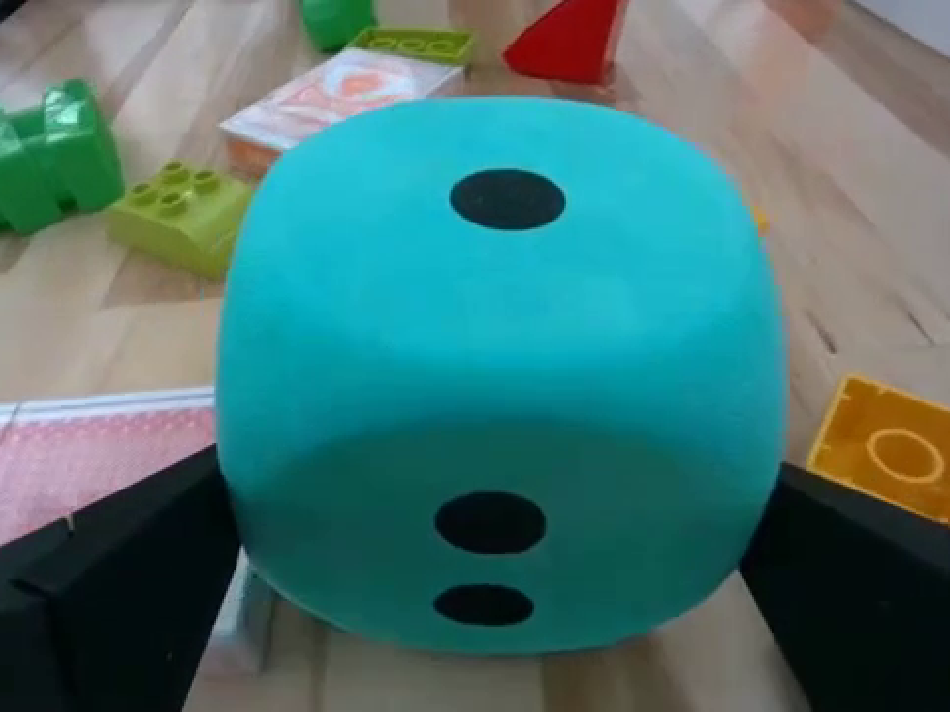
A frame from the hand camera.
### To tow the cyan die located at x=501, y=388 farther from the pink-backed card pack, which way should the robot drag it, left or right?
right

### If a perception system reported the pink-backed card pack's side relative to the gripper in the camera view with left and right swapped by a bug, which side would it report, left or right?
right

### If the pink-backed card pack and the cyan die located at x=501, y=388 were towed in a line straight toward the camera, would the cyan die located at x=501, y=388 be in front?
yes

